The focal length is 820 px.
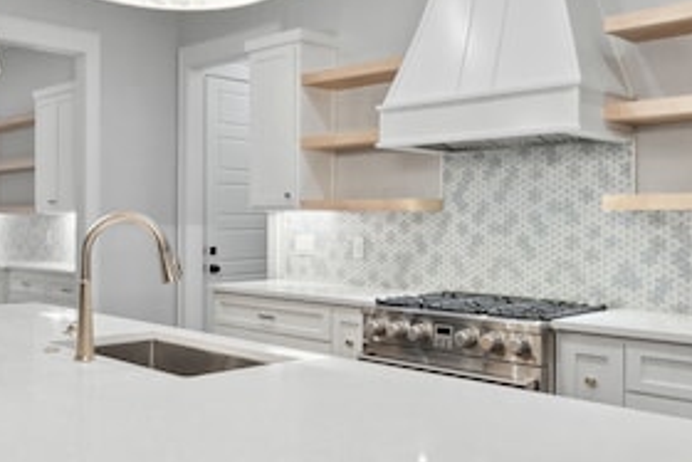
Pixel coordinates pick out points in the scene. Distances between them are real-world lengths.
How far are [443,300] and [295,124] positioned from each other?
140 cm

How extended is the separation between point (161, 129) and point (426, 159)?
2088mm

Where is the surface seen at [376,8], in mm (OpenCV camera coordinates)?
(166, -1230, 4543)

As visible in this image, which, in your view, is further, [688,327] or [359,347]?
[359,347]

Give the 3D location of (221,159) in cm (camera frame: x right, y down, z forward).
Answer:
(-87, -50, 570)

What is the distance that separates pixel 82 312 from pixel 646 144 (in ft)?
7.96

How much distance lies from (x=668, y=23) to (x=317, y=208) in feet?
6.58

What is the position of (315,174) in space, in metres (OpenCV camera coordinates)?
(-0.18, -0.32, 4.57)

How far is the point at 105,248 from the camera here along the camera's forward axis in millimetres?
5231

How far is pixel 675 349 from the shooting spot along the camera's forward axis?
275cm

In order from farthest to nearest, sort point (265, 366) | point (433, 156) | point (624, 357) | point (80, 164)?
point (80, 164) → point (433, 156) → point (624, 357) → point (265, 366)

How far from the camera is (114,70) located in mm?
5265

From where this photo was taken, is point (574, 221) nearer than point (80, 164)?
Yes

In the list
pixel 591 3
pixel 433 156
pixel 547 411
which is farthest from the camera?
pixel 433 156

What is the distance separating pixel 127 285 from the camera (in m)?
5.35

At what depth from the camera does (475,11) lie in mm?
3620

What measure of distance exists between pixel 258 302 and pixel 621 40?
2.15 metres

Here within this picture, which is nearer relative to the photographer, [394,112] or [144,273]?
[394,112]

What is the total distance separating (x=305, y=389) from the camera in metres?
1.78

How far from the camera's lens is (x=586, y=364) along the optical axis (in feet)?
9.71

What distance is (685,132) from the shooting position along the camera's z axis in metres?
3.36

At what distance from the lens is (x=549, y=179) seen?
3.76m

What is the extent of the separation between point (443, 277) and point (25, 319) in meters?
2.13
